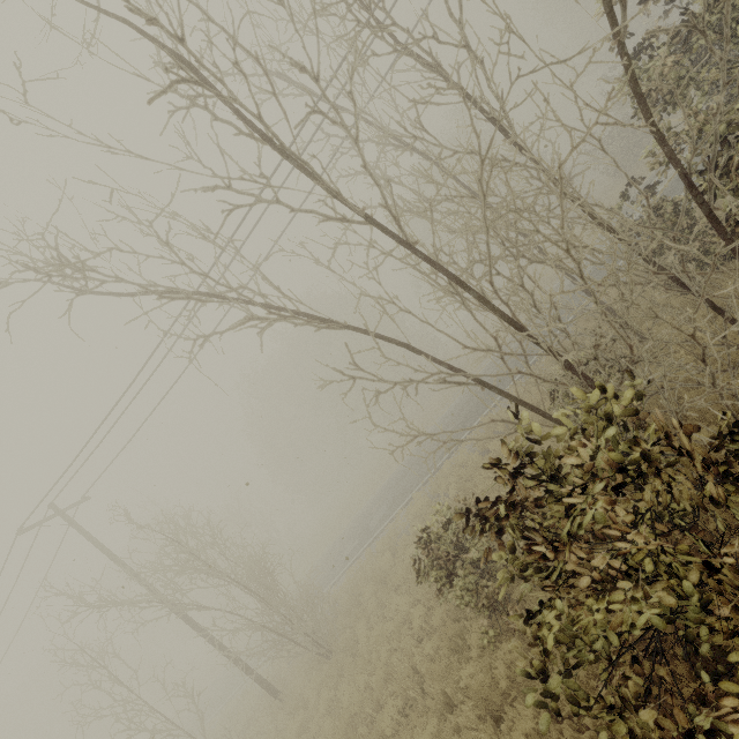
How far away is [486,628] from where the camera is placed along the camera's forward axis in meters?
7.05

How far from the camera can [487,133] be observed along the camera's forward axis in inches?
1342

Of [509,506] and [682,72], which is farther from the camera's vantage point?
[682,72]

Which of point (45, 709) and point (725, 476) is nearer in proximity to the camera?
point (725, 476)

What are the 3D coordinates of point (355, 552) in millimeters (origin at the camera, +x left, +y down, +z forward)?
(792, 10046, 20281)

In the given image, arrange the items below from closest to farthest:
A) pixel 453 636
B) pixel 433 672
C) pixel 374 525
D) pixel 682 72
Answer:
1. pixel 682 72
2. pixel 433 672
3. pixel 453 636
4. pixel 374 525

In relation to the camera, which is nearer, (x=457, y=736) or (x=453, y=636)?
(x=457, y=736)

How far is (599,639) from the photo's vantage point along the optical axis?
3348 millimetres

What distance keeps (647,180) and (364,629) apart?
2568 cm

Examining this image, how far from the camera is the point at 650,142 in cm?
2561

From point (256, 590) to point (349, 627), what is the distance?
151 inches

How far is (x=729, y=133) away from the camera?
5.51m

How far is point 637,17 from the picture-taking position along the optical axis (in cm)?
3144

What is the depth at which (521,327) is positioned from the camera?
5.11 m

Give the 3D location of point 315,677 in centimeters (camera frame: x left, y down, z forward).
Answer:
(186, 1064, 1278)

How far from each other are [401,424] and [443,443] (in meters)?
32.4

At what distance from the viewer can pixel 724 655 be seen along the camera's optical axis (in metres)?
4.02

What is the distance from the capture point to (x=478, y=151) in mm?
3988

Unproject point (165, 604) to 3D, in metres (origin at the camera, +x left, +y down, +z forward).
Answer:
(7.28, 8.39, 13.20)

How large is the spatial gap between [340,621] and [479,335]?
26340 mm

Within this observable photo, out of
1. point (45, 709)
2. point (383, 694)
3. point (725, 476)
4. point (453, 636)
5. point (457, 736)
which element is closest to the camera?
point (725, 476)
